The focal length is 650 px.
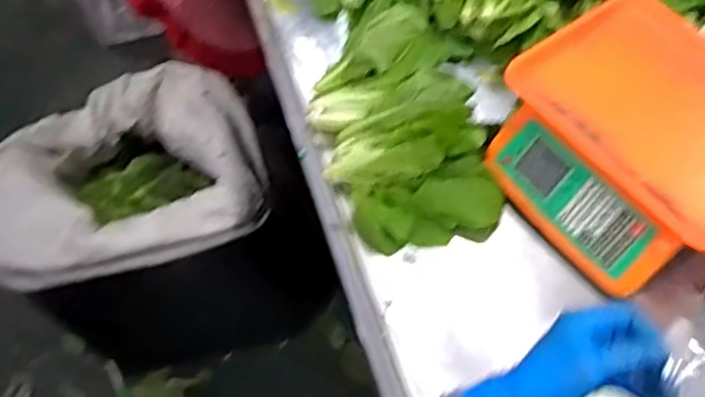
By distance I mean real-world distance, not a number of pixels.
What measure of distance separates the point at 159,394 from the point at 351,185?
103.4cm

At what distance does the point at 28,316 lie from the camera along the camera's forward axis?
5.464 feet

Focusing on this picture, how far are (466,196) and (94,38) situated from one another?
1.867 m

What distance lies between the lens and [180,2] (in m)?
1.375

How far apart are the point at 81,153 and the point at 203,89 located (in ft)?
1.002

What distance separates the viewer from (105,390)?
1608 mm

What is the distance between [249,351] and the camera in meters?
1.632

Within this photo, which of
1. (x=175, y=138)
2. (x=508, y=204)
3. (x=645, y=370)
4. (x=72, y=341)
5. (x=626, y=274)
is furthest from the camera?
(x=72, y=341)

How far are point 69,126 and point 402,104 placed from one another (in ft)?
2.734

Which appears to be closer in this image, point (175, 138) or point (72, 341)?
point (175, 138)

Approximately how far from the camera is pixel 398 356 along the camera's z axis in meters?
0.701

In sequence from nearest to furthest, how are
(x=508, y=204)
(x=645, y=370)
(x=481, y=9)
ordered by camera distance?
(x=645, y=370)
(x=508, y=204)
(x=481, y=9)

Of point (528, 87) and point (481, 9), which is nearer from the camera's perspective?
point (528, 87)

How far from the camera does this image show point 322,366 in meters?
1.602

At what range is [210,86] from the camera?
4.102 ft

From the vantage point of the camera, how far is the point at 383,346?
708 millimetres

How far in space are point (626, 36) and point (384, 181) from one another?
1.141 feet

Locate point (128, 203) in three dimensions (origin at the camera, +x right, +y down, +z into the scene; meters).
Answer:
(-0.446, 0.004, 1.353)

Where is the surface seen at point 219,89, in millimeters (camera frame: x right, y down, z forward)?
(-251, -212, 1249)

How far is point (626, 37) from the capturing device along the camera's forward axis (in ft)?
2.507

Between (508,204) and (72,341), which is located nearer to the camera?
(508,204)

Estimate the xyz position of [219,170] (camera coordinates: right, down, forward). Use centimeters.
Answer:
(-22.4, -5.2, 113.2)

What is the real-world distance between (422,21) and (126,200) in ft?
2.527
